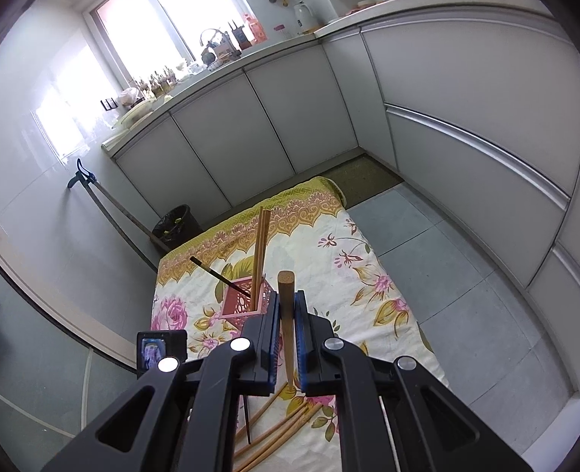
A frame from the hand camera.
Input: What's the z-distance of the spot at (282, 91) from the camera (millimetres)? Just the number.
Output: 961
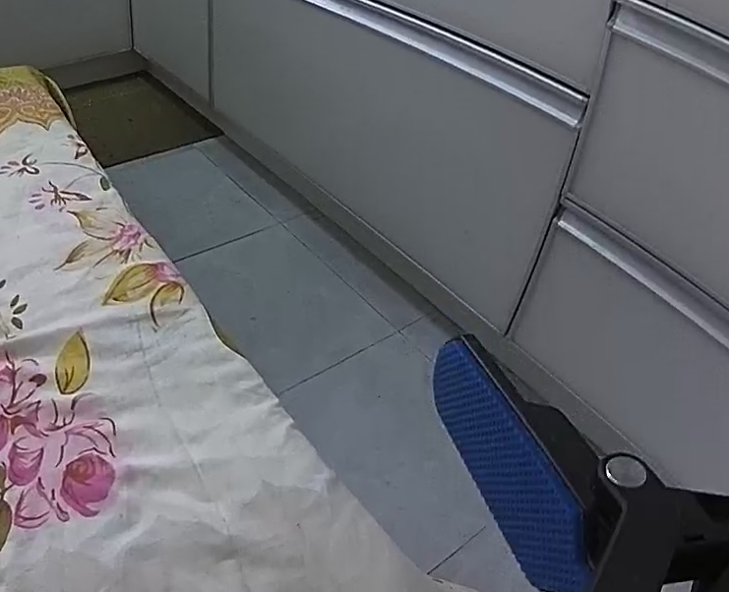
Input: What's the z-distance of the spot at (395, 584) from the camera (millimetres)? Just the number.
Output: 290
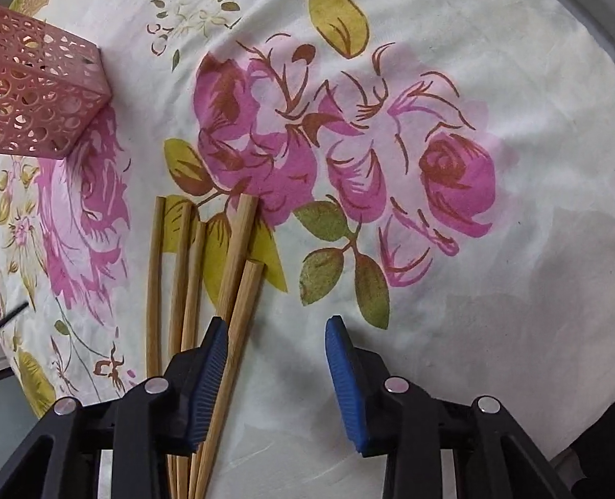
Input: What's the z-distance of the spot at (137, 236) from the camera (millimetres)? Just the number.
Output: 155
